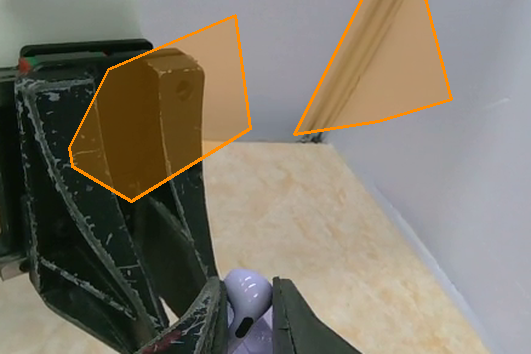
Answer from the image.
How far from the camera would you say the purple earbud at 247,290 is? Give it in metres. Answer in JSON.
{"value_m": 0.140}

